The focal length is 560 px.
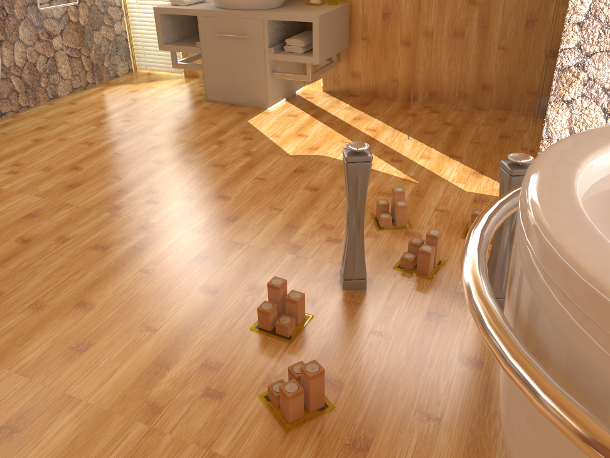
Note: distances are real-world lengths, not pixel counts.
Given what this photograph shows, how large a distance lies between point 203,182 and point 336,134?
88 cm

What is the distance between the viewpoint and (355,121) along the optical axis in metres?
3.26

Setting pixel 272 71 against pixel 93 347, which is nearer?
pixel 93 347

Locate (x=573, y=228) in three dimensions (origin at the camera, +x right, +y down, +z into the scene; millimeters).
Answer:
(352, -1, 734)

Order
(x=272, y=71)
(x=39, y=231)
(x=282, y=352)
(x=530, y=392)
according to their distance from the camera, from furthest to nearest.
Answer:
(x=272, y=71), (x=39, y=231), (x=282, y=352), (x=530, y=392)

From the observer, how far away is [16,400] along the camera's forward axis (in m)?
1.41

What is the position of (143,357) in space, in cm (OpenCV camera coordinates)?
(-45, 36, 154)

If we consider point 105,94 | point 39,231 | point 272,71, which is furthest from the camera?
point 105,94

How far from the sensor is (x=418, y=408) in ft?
4.48

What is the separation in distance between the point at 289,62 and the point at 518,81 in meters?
1.41

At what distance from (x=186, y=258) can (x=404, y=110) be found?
196 cm

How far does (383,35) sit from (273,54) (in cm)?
72

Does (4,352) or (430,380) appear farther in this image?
(4,352)

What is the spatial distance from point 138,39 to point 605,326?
430 centimetres

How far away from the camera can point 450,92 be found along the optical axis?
9.50ft

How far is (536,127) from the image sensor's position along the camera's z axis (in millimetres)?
2172

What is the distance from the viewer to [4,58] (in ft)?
10.9

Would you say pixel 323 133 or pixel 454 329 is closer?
pixel 454 329

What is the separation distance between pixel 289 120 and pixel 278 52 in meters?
0.42

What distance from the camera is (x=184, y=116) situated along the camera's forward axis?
3.40 metres

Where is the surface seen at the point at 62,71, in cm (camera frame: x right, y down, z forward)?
(-164, -106, 375)

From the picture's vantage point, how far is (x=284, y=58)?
3.30 metres

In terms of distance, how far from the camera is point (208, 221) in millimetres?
2220
